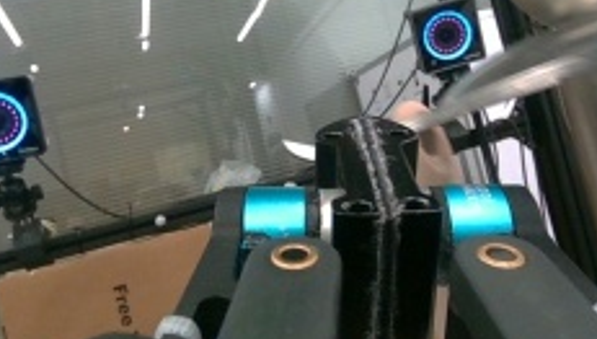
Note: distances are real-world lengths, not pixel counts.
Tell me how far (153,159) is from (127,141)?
13.4cm

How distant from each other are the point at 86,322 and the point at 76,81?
115.7 cm

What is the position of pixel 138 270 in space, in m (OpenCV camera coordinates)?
(-0.472, 0.296, 1.676)

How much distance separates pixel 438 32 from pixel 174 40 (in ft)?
5.524

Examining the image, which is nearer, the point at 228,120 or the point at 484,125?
the point at 484,125

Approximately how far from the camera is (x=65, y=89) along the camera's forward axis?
2.369 m

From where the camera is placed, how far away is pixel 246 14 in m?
2.615

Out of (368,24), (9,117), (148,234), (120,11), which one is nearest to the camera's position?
(9,117)

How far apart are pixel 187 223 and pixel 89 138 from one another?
153.8 centimetres

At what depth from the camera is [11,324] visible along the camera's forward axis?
1.575m

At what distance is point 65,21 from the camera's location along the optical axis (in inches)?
93.42

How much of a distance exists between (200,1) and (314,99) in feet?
2.281

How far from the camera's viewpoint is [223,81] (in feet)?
8.436

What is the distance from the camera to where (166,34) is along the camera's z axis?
8.210 ft

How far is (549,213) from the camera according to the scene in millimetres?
1246

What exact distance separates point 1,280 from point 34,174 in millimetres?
731

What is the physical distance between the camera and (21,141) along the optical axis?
88.3 cm

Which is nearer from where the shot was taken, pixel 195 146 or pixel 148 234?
pixel 148 234

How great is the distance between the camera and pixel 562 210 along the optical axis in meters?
1.217

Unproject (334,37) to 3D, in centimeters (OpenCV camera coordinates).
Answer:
(17.9, -64.9, 273.3)

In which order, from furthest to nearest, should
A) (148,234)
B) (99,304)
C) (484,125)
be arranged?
(99,304)
(484,125)
(148,234)

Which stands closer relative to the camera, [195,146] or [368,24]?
[195,146]

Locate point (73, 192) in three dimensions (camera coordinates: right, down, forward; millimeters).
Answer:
(-931, 94, 2341)
